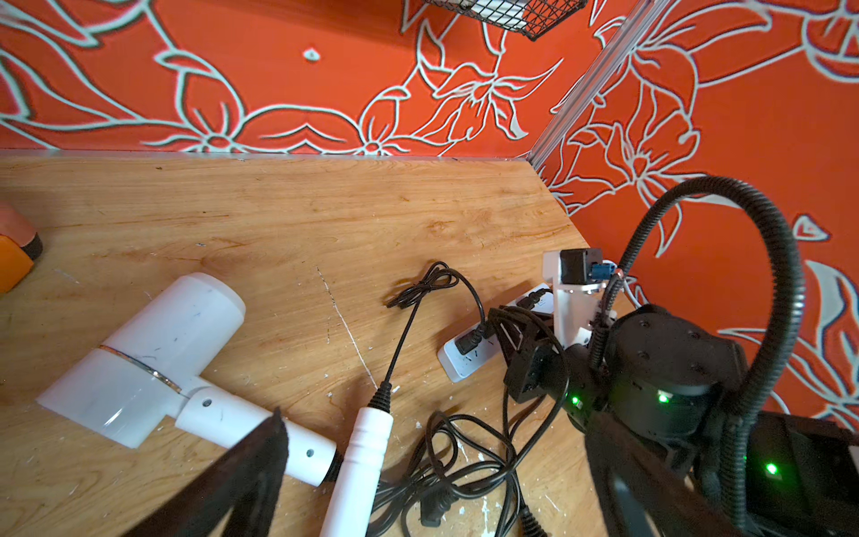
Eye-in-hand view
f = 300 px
(1) Is the white power strip at (461, 364) positioned to the left or right of the gripper in this frame?
1: left
2: right
Solution: 2: right
(2) After a 10 cm push forward along its pointing axis, is the end effector still shy of the white power strip at (461, 364)?
1: No
2: Yes
Solution: 2: Yes
